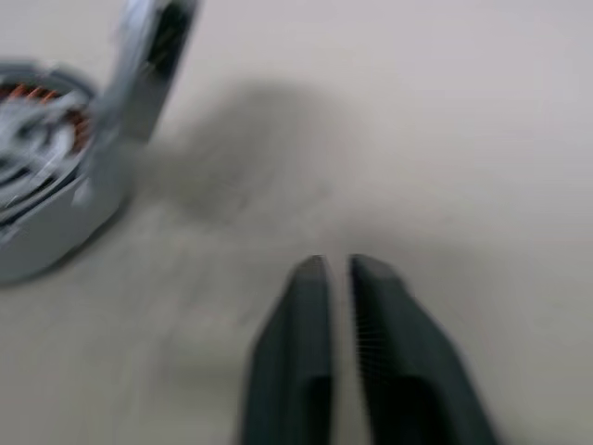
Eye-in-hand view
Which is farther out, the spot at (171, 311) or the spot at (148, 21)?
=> The spot at (171, 311)
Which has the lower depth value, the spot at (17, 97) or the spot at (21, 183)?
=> The spot at (21, 183)
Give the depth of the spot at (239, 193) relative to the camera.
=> 15.2 cm
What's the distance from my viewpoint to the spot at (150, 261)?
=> 13.1 cm
